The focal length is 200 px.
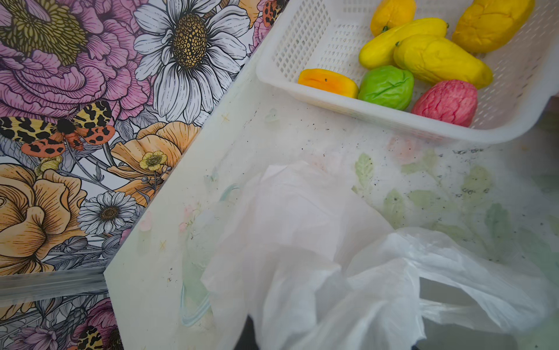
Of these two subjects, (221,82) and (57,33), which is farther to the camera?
(221,82)

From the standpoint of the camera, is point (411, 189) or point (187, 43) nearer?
point (411, 189)

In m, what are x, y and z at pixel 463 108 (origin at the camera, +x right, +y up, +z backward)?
(0.227, 0.067, -0.233)

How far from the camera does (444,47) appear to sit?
26.0 centimetres

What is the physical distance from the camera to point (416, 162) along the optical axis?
29.8cm

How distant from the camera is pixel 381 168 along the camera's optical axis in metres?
0.316

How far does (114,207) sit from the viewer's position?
517 mm

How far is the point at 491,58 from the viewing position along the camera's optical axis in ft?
0.908

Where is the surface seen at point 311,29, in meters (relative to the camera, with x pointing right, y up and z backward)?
(0.081, 0.265, -0.402)

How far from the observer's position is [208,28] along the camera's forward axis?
0.453 metres

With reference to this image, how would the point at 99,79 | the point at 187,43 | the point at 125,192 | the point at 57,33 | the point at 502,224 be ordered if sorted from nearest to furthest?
the point at 502,224
the point at 57,33
the point at 99,79
the point at 187,43
the point at 125,192

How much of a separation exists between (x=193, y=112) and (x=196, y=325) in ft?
1.488

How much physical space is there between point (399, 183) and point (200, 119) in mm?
494

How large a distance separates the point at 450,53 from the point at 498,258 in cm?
24.5

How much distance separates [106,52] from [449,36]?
585 millimetres

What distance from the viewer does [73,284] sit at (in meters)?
0.509

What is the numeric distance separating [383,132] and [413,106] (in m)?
0.053

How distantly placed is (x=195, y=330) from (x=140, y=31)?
54.5 cm

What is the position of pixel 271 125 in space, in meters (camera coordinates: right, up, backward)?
(-0.002, 0.089, -0.436)

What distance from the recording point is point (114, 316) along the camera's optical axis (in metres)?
0.529

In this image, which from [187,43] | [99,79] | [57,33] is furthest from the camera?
[187,43]

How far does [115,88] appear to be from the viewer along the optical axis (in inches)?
15.49

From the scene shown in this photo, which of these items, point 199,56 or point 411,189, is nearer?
point 411,189
